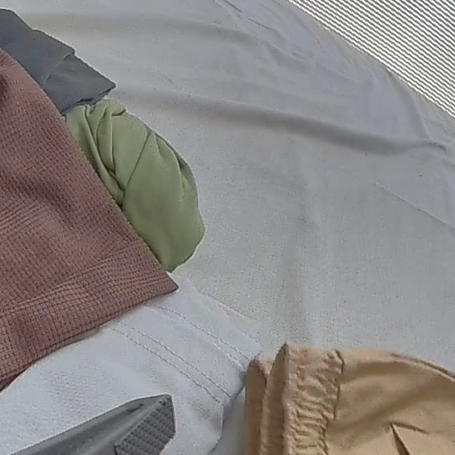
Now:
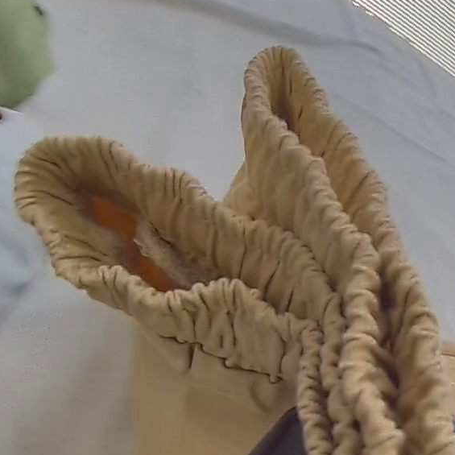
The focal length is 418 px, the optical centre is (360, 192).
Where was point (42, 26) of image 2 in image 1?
[191, 185]
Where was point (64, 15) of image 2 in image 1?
[186, 151]
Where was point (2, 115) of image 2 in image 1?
[176, 284]
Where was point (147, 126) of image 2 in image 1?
[277, 269]
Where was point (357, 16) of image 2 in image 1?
[421, 104]
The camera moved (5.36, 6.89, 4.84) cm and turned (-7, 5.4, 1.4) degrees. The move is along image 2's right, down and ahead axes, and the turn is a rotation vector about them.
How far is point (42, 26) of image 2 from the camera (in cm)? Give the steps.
Same point in image 1: (191, 185)
Lens distortion: too large to triangulate
Depth by eye ≈ 20.8 cm
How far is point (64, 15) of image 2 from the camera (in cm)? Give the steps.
Same point in image 1: (186, 151)
Lens distortion: too large to triangulate
Depth by eye ≈ 27.8 cm
